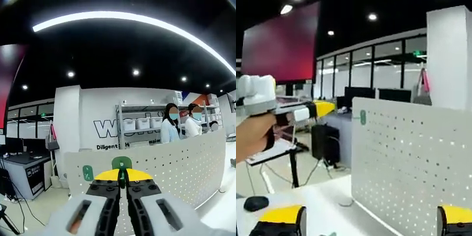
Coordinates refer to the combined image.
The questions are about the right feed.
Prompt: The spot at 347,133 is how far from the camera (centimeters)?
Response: 266.9 centimeters

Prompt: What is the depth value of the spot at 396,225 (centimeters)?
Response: 44.5 centimeters

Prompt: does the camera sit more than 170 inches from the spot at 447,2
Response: No

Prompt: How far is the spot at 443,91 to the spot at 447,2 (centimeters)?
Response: 166.6 centimeters

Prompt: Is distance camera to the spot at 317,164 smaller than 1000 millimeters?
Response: No

